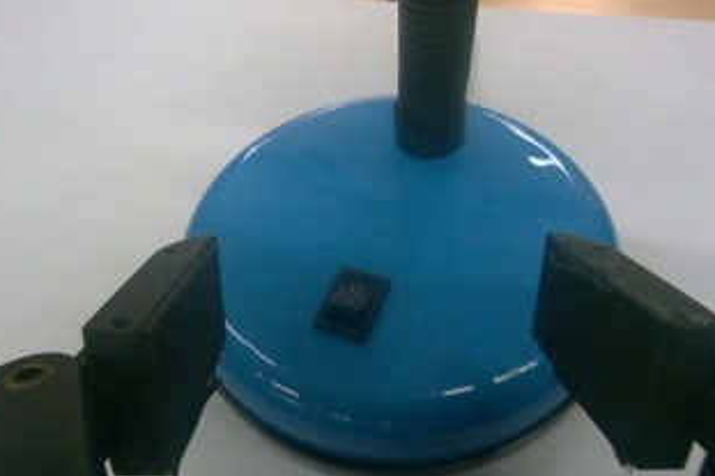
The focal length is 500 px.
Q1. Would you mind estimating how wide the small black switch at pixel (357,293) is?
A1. I'd put it at 15 millimeters.

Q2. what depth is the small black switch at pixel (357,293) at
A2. 140 millimeters, roughly.

